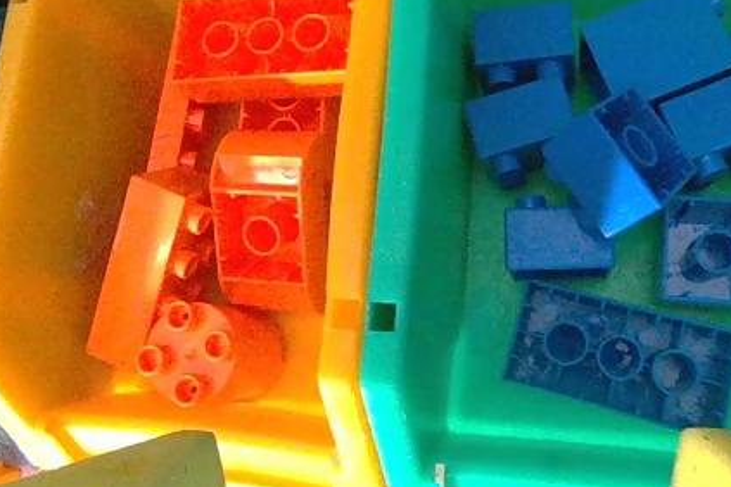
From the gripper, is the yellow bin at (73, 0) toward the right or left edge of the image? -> left
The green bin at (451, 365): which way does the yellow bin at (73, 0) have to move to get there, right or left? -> right
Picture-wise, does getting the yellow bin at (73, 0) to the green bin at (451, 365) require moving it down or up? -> down
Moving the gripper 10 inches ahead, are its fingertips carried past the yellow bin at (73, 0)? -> yes
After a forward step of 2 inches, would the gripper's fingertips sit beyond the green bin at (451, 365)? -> no
